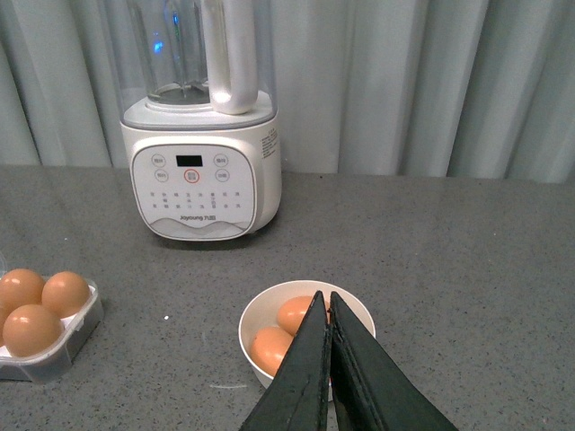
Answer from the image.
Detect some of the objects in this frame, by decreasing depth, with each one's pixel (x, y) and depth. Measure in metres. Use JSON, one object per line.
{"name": "white blender", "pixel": [135, 157], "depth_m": 0.410}
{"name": "brown egg", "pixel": [19, 287], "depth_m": 0.348}
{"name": "brown egg", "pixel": [65, 294], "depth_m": 0.343}
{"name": "white bowl", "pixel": [261, 312], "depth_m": 0.341}
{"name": "brown egg", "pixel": [290, 315], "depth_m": 0.336}
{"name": "clear plastic container", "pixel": [46, 366], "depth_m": 0.309}
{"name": "brown egg", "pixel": [30, 329], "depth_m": 0.303}
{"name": "brown egg", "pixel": [269, 346], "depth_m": 0.300}

